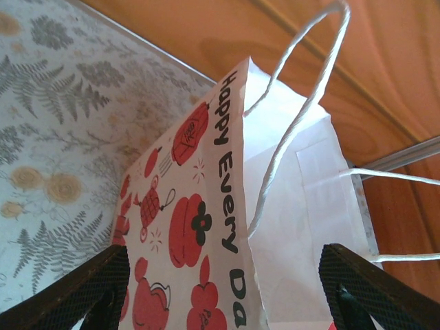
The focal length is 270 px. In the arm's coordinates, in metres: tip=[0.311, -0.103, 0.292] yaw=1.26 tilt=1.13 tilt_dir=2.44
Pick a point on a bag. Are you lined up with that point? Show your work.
Bag: at (206, 227)
Spot straight below the gripper: (61, 299)
Offset right in the image ≈ 0.040 m
Offset up in the image ≈ 0.036 m
Image right, in the arm's axes = (cos(yaw), sin(yaw)) = (cos(1.26), sin(1.26)) = (0.306, 0.952)
Image up, in the arm's axes = (-sin(yaw), cos(yaw)) = (-0.952, 0.306)
Move = offset right * image right + offset up * image up = 0.040 * (0.306, 0.952) + 0.036 * (-0.952, 0.306) = (-0.022, 0.049) m
Goal = tip + move = (0.311, -0.103) + (-0.022, 0.049) = (0.289, -0.054) m
Length of the move = sqrt((-0.022)^2 + 0.049^2) = 0.054 m
Lined up (within 0.02 m)? 0.054 >= 0.02, so no
